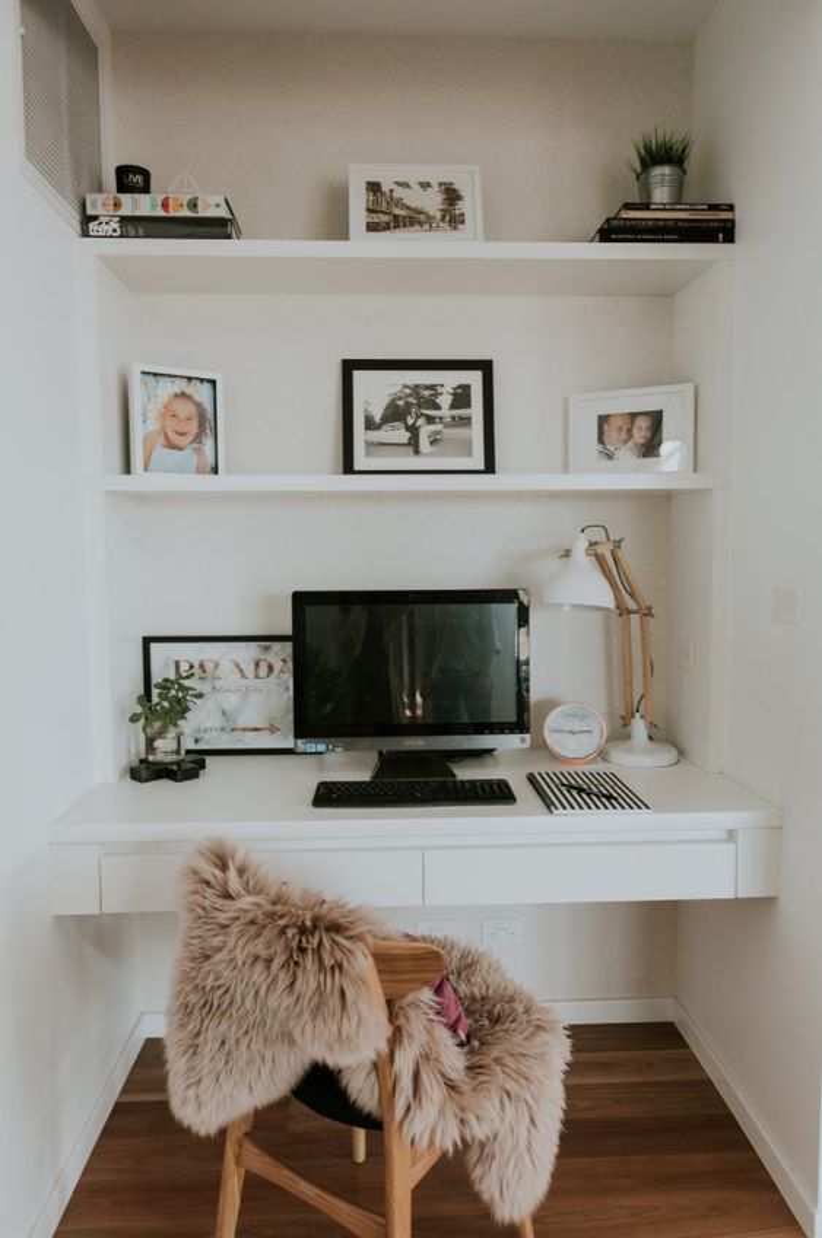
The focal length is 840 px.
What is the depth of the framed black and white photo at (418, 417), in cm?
222.3
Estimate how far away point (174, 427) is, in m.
2.104
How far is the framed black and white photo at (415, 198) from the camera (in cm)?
209.4
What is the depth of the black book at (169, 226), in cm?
193.7
